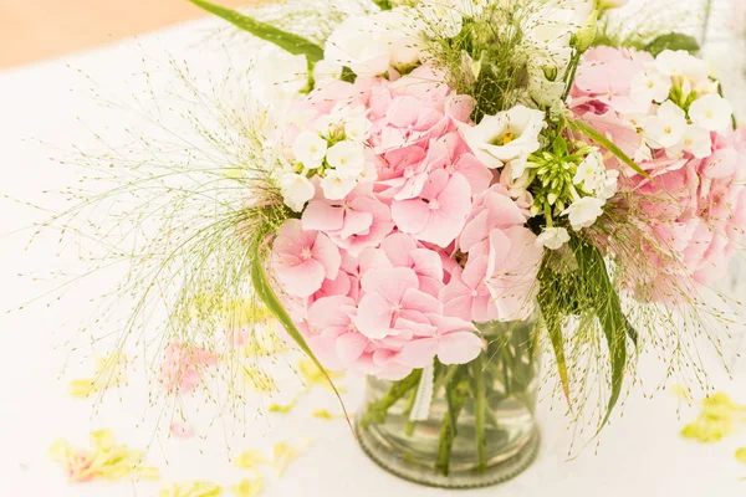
[request] What distance is the green leaf at (604, 311) from the camera at?
[reply] 0.688 m
[request] depth from camera for the glass vase at (459, 415)
[reply] 0.787 m
[request] Quick one: depth of the white flower cluster at (680, 104)?
[reply] 0.697 m
[request] What's the z-distance of the pink flower cluster at (405, 237) from the camera?
[reply] 0.678 m
[request] What's the depth of the surface at (455, 288) in this frame?
[reply] 0.681 m
